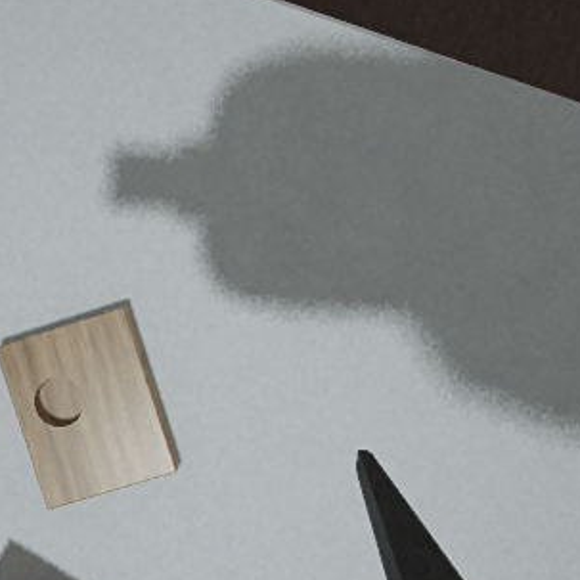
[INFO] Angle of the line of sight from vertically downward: 3 deg
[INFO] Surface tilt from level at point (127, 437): 0 deg
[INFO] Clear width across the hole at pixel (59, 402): 0.018 meters
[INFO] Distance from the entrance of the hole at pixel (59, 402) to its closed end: 0.006 meters
